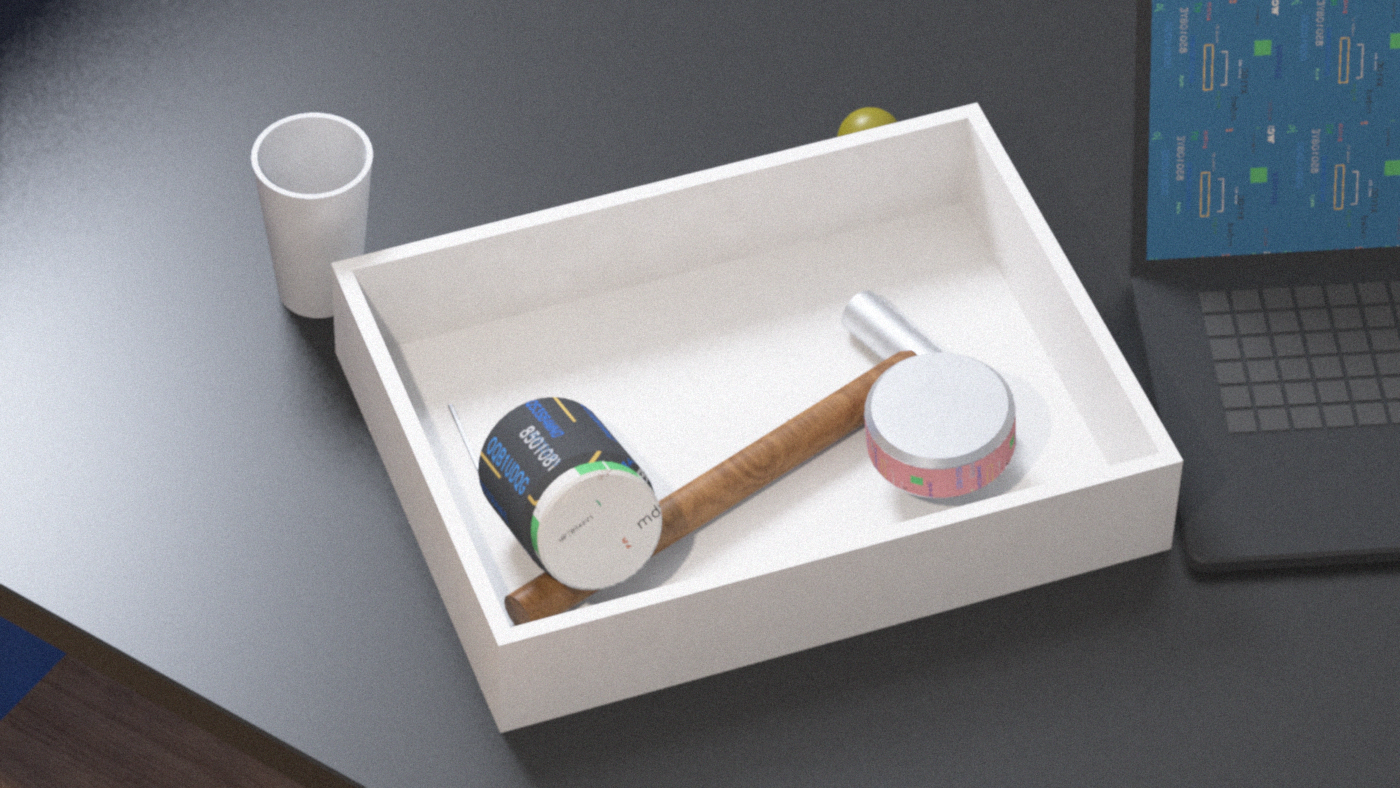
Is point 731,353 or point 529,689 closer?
point 529,689

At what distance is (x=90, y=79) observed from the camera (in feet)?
9.997

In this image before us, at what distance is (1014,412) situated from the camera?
9.165ft

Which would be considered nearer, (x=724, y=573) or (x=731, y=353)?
(x=724, y=573)

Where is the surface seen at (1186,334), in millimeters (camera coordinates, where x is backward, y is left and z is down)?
(-2903, -285, -35)

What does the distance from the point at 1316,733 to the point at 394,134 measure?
69.5cm

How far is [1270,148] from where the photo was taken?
2908 millimetres

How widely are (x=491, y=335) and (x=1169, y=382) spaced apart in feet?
1.299

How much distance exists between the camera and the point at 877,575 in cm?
272.8

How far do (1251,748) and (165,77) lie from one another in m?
0.813

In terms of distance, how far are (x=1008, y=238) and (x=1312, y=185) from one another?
18.2 centimetres

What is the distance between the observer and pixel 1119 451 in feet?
9.255

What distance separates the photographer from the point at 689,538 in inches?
110.31

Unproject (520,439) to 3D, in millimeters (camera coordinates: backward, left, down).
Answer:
(-2743, 99, 25)

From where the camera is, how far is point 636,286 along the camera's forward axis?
2933 mm

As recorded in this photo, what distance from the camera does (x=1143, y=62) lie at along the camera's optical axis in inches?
113.30
